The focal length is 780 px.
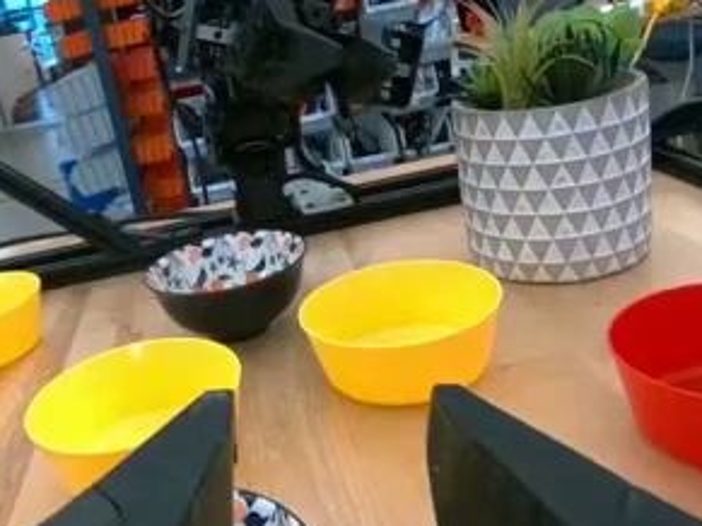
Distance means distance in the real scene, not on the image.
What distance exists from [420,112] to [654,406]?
6.971 feet

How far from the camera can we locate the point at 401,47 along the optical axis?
595 mm

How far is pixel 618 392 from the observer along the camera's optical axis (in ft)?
1.410

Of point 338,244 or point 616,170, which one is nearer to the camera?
point 616,170

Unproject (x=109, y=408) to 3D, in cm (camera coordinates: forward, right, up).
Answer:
(44.3, -14.2, -8.6)

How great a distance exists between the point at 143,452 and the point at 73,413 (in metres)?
0.376

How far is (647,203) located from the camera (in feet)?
1.861

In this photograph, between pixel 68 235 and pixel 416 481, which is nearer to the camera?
pixel 416 481

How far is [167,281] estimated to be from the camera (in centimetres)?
57.3

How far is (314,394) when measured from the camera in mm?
468

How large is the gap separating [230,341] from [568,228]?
0.242 metres

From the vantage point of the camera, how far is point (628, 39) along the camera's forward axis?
542 millimetres

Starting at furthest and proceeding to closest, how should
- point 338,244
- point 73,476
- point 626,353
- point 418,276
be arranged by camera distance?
point 338,244
point 418,276
point 626,353
point 73,476

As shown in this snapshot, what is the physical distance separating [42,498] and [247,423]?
0.121 metres

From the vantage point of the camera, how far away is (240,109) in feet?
2.226

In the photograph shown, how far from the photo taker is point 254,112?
0.685 meters

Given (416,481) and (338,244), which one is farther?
(338,244)

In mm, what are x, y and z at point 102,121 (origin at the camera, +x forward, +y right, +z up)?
(2888, -949, 537)

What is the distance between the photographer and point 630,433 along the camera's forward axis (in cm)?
39.4

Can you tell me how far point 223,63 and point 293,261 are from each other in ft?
0.471

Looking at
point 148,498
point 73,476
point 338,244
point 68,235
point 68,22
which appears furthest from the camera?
point 68,22

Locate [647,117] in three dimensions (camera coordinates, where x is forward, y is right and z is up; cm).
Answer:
(55.1, 19.4, 9.7)

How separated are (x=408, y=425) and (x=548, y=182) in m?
0.204
